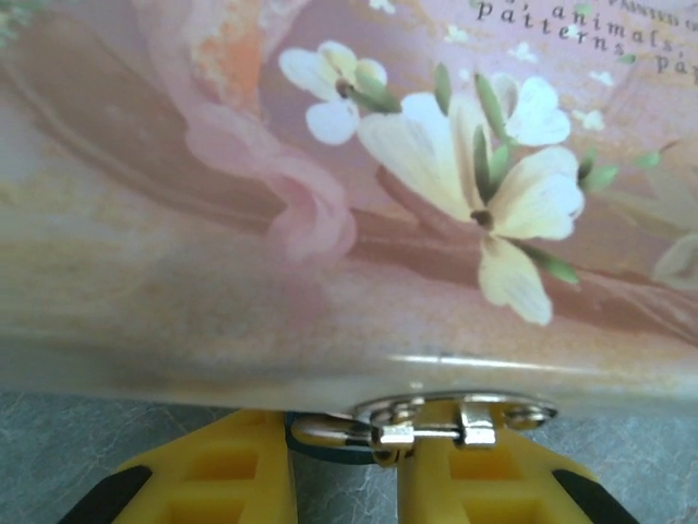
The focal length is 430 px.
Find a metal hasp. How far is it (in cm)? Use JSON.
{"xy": [466, 419], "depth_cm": 5.7}
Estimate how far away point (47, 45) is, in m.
0.054
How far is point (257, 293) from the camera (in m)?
0.050
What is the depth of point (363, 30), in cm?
6.3
